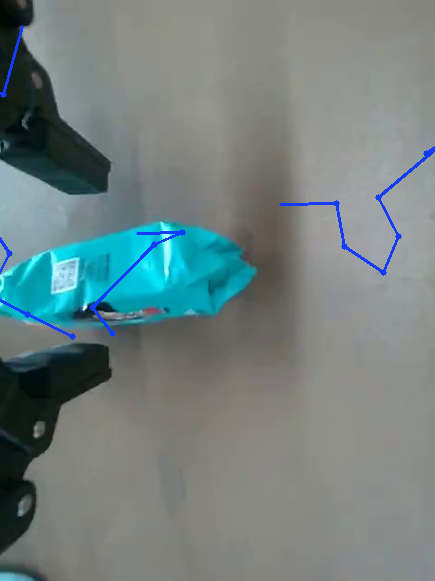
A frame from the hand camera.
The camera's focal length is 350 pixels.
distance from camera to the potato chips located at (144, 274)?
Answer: 14.6 centimetres
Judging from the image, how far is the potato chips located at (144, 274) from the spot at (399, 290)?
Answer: 11.4 centimetres
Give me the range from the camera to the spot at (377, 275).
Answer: 15.9 centimetres
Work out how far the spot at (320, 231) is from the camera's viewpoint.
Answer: 16.4 centimetres
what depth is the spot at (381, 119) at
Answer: 15.1 centimetres
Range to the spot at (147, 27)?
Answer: 17.6 centimetres
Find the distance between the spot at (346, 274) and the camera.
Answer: 16.3 centimetres
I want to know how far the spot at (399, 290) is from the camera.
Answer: 15.7 centimetres
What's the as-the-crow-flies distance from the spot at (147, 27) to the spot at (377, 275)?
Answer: 16.7 centimetres
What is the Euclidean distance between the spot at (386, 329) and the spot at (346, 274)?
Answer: 3.1 centimetres
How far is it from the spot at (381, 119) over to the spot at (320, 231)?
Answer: 5.3 centimetres
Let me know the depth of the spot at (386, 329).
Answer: 16.1 centimetres
